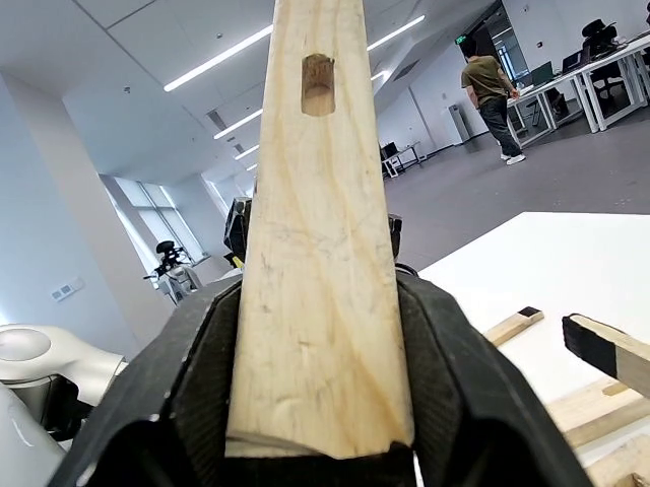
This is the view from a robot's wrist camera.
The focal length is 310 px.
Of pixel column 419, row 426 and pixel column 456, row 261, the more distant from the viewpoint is pixel column 456, row 261.
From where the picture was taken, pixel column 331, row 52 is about 102 mm away.
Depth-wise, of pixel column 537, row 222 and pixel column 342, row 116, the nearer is pixel column 342, row 116.
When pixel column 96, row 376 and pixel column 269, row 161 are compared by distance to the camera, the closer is pixel column 269, row 161.
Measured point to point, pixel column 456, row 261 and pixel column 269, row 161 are 688 mm apart.
